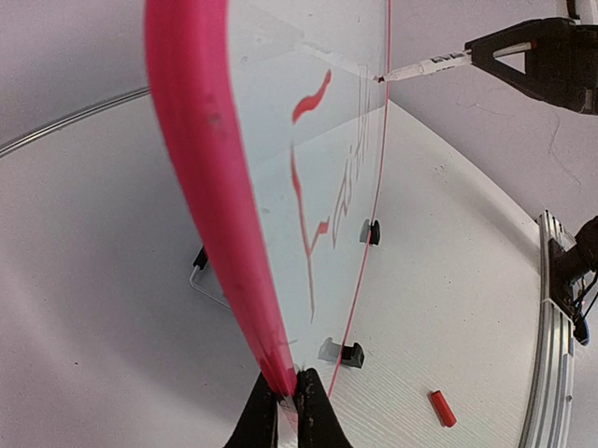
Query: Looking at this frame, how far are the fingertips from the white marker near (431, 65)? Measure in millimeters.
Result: 209
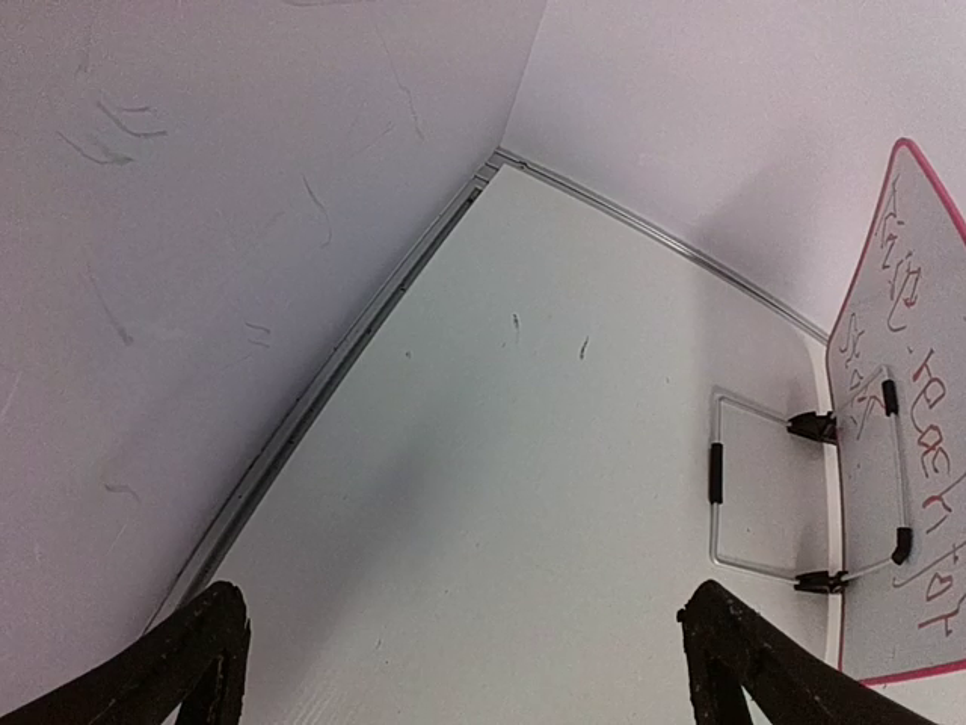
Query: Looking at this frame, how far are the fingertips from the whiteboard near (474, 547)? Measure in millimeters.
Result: 245
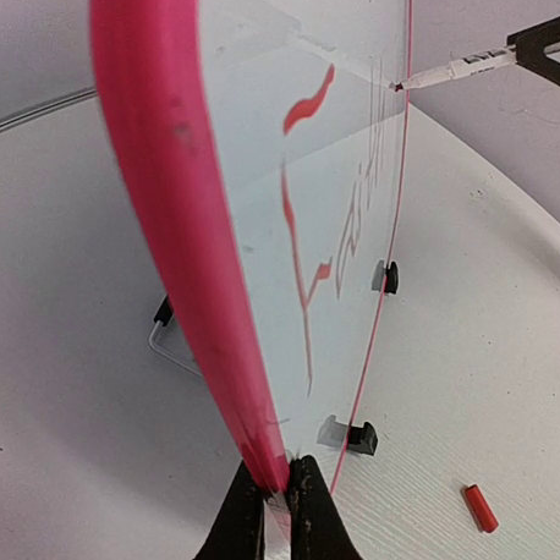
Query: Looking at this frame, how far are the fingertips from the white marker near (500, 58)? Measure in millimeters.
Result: 214
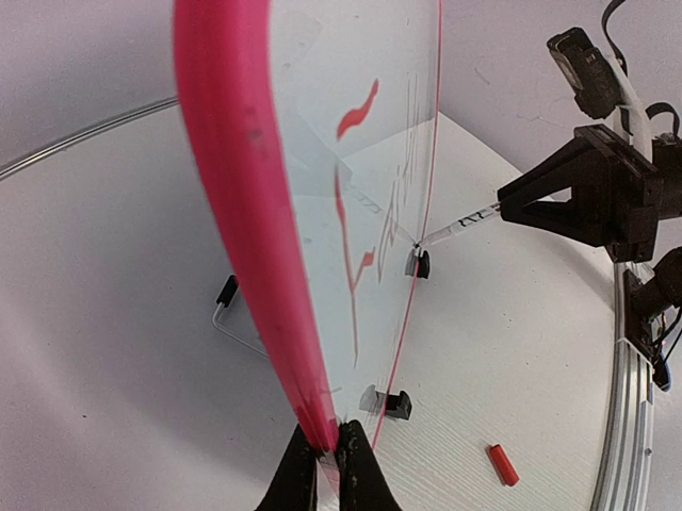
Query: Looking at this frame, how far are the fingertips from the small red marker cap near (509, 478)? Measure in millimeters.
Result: 269
